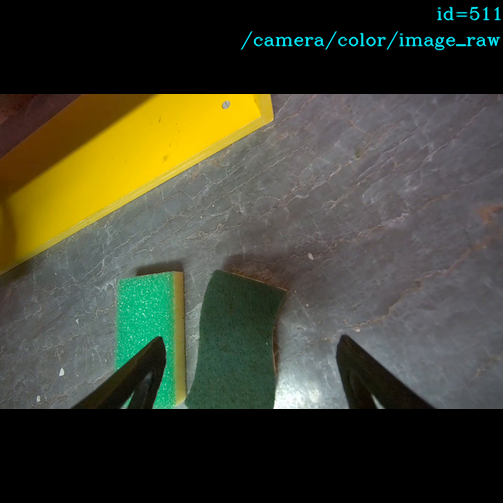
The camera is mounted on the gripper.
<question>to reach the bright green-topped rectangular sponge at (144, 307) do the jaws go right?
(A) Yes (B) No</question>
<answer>B</answer>
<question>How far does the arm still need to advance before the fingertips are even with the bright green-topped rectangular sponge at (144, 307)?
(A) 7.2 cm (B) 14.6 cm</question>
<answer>A</answer>
